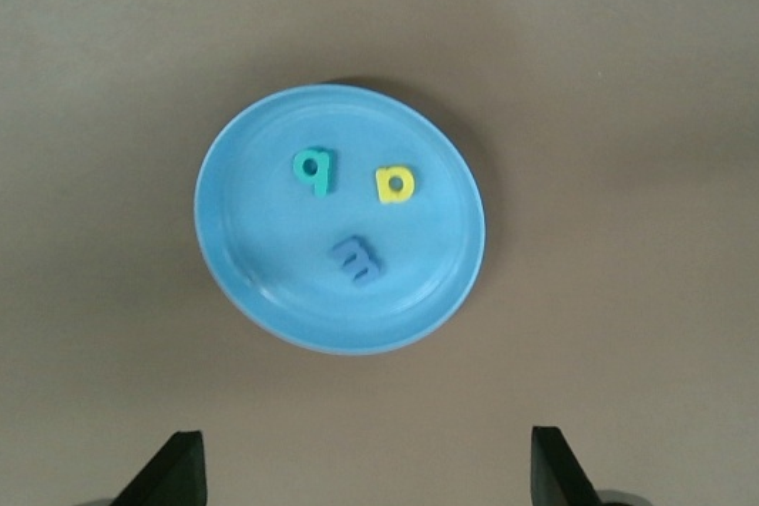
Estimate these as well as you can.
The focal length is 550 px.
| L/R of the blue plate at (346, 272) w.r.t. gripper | Left |
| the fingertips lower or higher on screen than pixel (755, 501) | Higher |
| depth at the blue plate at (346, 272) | 403 millimetres |
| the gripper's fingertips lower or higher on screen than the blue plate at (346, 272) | Lower |
